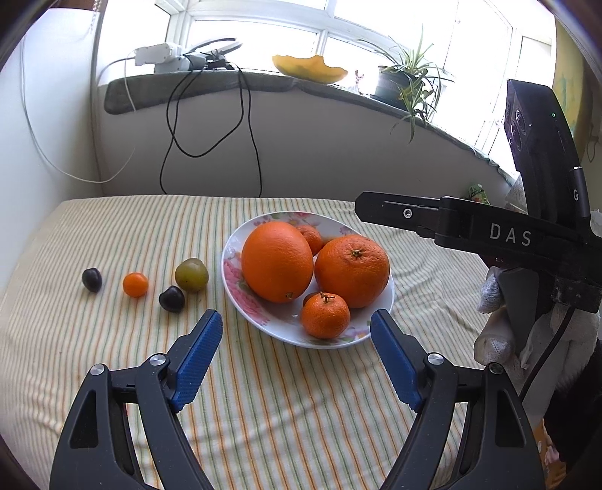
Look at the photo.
Which is farther from the spot the photo was taken from, the point at (320,236) or the striped worktop at (282,415)?
point at (320,236)
Say how much deeper the point at (280,169) sits than the point at (376,380). In centimeters, please. Just the number.
35.3
The point at (312,110) from the striped worktop at (282,415), distance? In centimeters, please. Just the number.
52.0
Checking: how far is the point at (312,110) from my camera right now? In centimeters, please. Just the number.
43.6
I want to know how far the point at (137,87) is from the camera. In centimeters, please. Just the number.
29.8
